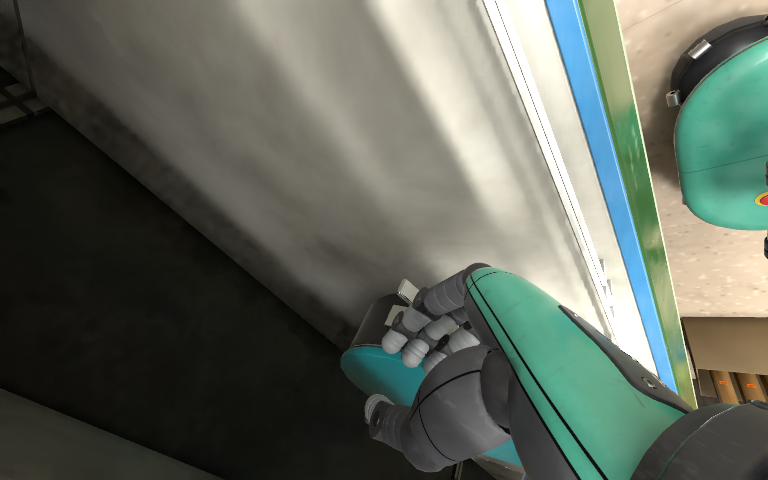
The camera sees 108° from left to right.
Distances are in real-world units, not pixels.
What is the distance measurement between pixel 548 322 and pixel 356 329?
38.9 centimetres

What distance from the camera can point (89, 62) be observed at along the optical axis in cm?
24.4

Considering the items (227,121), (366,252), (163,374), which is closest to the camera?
(227,121)

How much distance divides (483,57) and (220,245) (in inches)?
16.84

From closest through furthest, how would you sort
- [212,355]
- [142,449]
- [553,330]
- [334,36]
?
[553,330] < [334,36] < [142,449] < [212,355]

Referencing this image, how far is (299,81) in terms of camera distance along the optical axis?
6.87 inches

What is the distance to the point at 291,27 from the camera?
6.03 inches

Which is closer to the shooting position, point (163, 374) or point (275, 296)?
point (163, 374)

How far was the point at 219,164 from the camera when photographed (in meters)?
0.274

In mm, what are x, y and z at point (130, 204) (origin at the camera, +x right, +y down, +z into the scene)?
(-340, -48, 378)

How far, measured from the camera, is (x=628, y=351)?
0.643 feet

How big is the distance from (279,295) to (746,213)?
4.065 ft

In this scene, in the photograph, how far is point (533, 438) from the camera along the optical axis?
6.7cm

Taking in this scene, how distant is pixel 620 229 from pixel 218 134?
0.985 ft

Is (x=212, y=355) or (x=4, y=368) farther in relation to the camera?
(x=212, y=355)

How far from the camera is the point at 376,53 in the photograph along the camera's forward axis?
0.476ft

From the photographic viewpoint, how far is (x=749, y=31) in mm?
628

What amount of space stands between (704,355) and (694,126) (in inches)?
47.17

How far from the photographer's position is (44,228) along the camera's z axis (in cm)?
32.0

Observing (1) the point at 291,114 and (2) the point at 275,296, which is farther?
(2) the point at 275,296

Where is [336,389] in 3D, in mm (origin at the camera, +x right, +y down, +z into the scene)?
(-93, 294, 555)

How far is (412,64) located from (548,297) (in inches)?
4.93

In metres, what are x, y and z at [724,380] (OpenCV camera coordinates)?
(1.466, 0.605, 1.214)
